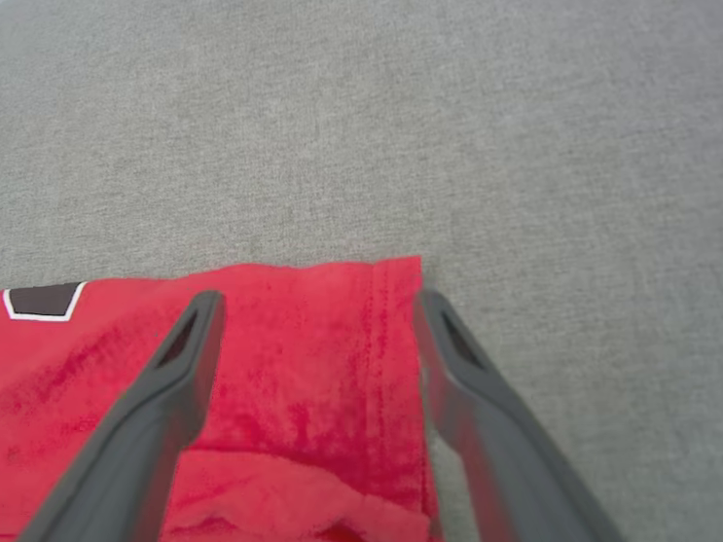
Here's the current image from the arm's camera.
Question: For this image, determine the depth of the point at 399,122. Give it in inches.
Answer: Approx. 8.6 in.

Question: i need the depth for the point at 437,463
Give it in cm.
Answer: Approx. 16.3 cm.

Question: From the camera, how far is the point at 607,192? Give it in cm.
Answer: Approx. 19.0 cm.

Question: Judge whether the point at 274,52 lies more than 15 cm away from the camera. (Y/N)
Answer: Y.

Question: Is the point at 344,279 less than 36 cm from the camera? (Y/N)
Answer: Y.

